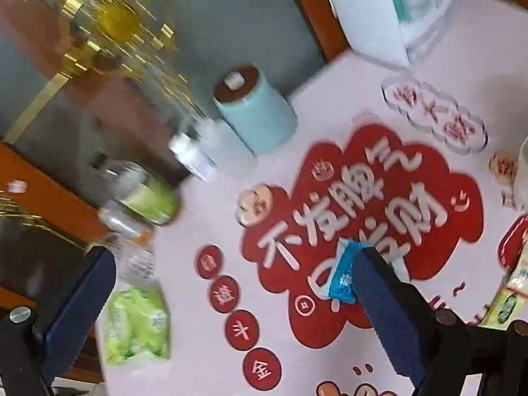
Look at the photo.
the teal canister vs the blue packet farther = teal canister
the teal canister physical width (centimeters) = 9.9
length of the teal canister (centimeters) = 15.6
